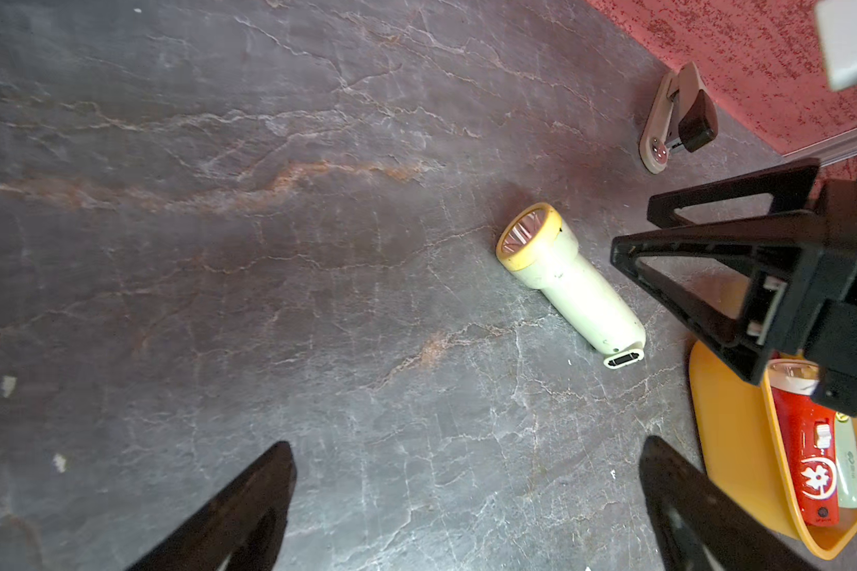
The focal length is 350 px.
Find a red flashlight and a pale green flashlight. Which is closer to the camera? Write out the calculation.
Red flashlight: pixel (804, 455), depth ~ 27.0 cm
Pale green flashlight: pixel (572, 284), depth ~ 21.5 cm
Comparison: 21.5 < 27.0
Closer to the camera: pale green flashlight
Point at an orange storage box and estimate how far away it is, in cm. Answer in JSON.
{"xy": [726, 433], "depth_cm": 27.9}
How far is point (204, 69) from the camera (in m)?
0.165
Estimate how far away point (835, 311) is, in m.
0.121
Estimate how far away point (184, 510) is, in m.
0.130
